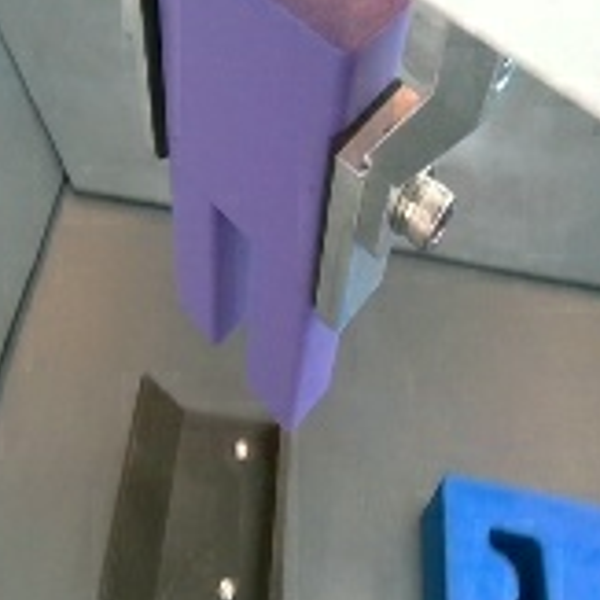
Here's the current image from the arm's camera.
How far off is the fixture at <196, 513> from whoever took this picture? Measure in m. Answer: Looks like 0.386 m.
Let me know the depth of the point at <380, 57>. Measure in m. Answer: 0.107 m, roughly.
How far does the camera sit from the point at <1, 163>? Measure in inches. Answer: Roughly 18.3 in.
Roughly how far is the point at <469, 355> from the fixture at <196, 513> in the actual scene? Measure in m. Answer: Approximately 0.242 m.
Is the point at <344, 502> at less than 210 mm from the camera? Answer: No
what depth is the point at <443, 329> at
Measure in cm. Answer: I'd say 49.6 cm.
